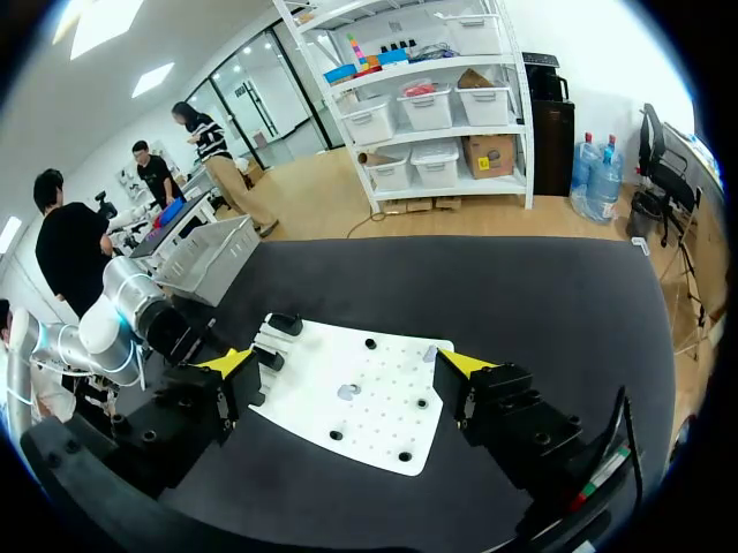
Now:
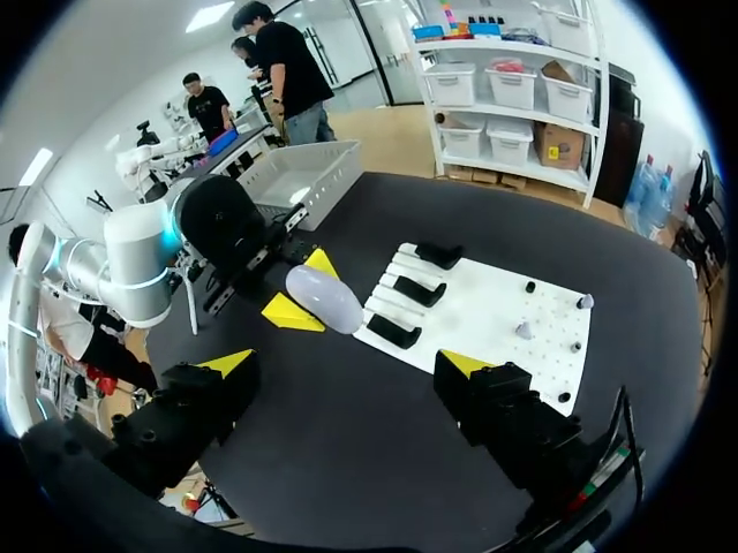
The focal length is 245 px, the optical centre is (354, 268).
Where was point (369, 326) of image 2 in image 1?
hidden
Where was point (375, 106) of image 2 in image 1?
[315, 152]
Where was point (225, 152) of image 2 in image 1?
[173, 222]
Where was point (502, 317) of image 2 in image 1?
[341, 375]
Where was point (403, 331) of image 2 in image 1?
[259, 392]
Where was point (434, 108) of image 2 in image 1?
[356, 149]
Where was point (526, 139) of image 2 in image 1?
[451, 158]
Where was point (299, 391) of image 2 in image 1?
hidden
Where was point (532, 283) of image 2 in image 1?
[371, 339]
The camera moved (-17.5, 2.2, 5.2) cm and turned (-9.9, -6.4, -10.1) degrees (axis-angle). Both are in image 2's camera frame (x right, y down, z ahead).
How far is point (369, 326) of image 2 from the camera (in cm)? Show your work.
Match in image 1: hidden, so can't triangulate
Depth ~ 27.4 cm
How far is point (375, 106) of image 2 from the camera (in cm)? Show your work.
Match in image 1: (315, 152)
Lens distortion: too large to triangulate
Depth ~ 316.8 cm
